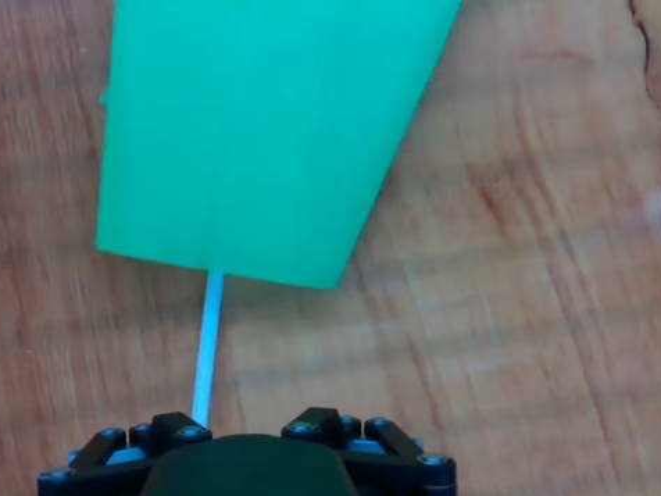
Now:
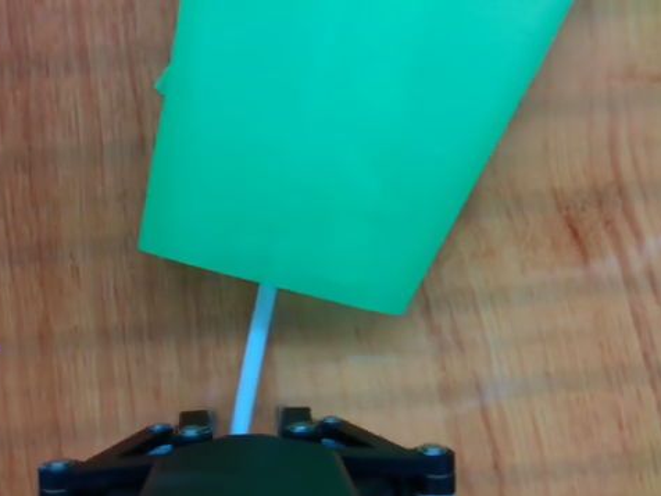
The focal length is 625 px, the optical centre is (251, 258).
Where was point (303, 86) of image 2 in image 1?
[227, 92]
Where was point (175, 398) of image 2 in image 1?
[143, 379]
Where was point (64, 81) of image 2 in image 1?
[20, 103]
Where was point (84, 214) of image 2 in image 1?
[47, 221]
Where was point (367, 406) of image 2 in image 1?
[314, 373]
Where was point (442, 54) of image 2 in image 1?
[348, 53]
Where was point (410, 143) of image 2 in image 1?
[327, 135]
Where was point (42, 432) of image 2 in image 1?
[26, 418]
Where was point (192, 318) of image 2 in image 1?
[151, 306]
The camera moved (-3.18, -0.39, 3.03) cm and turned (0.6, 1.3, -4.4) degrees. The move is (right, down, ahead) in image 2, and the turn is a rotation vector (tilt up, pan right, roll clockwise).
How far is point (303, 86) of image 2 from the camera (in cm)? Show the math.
In image 1: (227, 92)
Lens distortion: small
Corrected for the turn = (227, 92) rotated by (-0.6, -1.3, 4.4) degrees = (225, 97)
Disparity in x = 225 - 303 = -78 px
Pixels from centre = 225 - 251 = -26 px
Depth = (focal length · move right - pixels from centre · move ahead) / disparity = (625 · (-3.18) - (-26) · 3.03) / (-78) = (-1987.5 - (-78.78)) / (-78) = -1908.72 / (-78) = 24.5 cm
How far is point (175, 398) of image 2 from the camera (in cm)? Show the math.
In image 1: (143, 379)
Lens distortion: small
Corrected for the turn = (143, 379) rotated by (-0.6, -1.3, 4.4) degrees = (119, 377)
Disparity in x = 119 - 175 = -56 px
Pixels from centre = 119 - 251 = -132 px
Depth = (focal length · move right - pixels from centre · move ahead) / disparity = (625 · (-3.18) - (-132) · 3.03) / (-56) = (-1987.5 - (-399.96)) / (-56) = -1587.54 / (-56) = 28.3 cm
